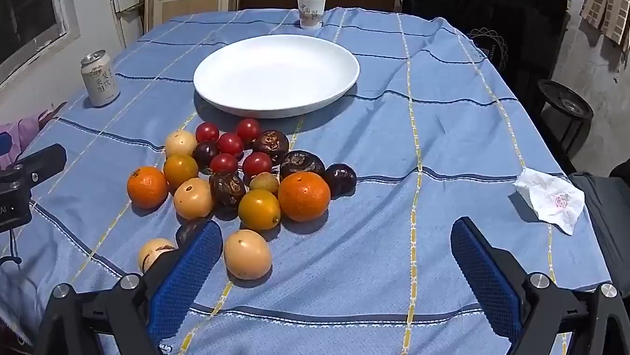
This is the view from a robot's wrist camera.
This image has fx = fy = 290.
If the left and right halves of the photo were swapped, would the metal drink can at (98, 78) end up in the right half? Answer in JSON.

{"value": "yes"}

If a printer prints this photo starting from its top edge, which of the larger orange at (303, 191) or the paper cup at (311, 4) gets printed first? Answer in JSON.

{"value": "the paper cup"}

Measured horizontally, which side edge of the photo is a longer distance from the metal drink can at (98, 78): right or left? Answer in JSON.

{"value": "right"}

If this photo were converted to a disparity image with closer points shown lighter, which would be darker, the metal drink can at (98, 78) or the paper cup at (311, 4)? Answer in JSON.

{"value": "the paper cup"}

